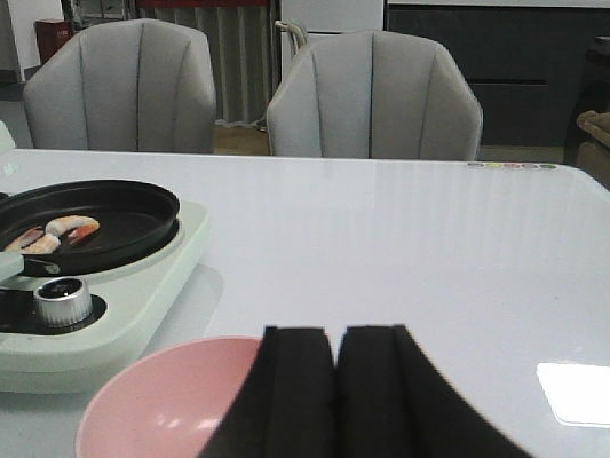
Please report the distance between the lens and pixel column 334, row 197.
749mm
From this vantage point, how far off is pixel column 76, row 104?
1477mm
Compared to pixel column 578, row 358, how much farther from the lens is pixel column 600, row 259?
152mm
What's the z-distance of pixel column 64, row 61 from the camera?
1437mm
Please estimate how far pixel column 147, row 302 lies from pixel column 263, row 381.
325mm
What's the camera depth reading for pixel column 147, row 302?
399mm
